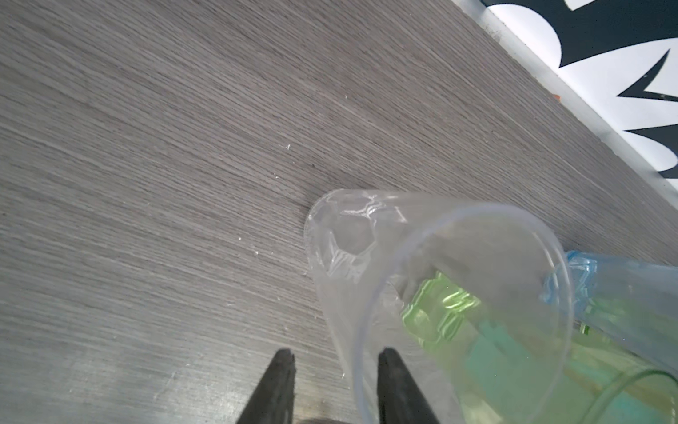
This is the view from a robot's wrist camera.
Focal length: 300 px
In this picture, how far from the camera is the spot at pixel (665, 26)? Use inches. 8.6 inches
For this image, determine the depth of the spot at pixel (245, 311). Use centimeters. 20.9 centimeters
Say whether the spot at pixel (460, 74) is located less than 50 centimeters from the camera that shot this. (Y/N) Y
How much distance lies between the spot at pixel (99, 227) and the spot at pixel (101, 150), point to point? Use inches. 1.7 inches
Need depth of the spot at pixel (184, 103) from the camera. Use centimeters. 17.9 centimeters
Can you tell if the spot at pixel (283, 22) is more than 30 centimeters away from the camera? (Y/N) N
